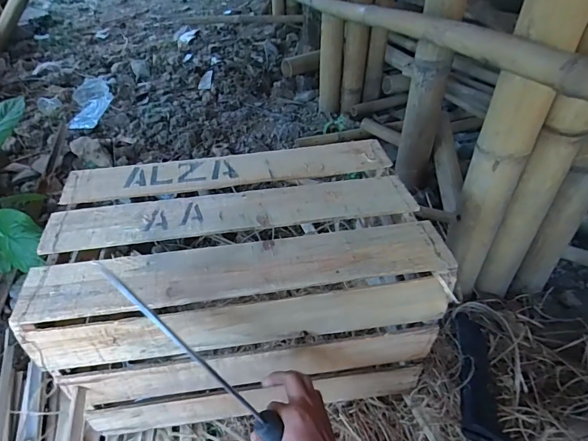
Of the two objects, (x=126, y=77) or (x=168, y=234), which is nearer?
(x=168, y=234)

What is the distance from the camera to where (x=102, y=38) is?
2.200 metres

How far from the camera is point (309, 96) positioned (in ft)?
5.622

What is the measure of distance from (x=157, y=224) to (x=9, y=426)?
0.515 metres

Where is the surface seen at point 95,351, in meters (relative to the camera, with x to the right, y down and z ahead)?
(-0.276, 0.183, 0.525)

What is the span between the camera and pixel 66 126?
140.8cm

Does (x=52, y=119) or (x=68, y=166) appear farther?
(x=52, y=119)

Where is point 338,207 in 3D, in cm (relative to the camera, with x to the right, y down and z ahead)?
(6.8, -2.1, 64.2)

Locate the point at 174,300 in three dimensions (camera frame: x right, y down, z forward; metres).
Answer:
(-0.156, 0.104, 0.506)

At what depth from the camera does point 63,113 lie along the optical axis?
1525mm

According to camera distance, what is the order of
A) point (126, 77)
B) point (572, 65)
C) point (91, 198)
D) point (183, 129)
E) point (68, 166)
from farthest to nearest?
point (126, 77) > point (183, 129) > point (68, 166) > point (91, 198) > point (572, 65)

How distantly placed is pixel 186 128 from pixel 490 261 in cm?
111.3

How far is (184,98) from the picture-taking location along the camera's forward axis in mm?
1684

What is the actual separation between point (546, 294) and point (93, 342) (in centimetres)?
94.3

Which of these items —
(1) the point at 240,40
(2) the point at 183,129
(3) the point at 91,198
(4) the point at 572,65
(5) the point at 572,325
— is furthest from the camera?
(1) the point at 240,40

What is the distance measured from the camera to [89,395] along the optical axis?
597 mm

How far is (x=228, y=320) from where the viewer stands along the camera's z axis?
531 millimetres

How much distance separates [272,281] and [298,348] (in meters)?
0.143

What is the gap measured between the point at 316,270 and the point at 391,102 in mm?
1242

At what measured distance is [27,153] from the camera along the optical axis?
1.382 m

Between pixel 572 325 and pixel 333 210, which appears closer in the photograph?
pixel 333 210

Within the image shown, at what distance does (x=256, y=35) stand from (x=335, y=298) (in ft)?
6.664

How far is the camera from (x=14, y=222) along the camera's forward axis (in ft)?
2.862
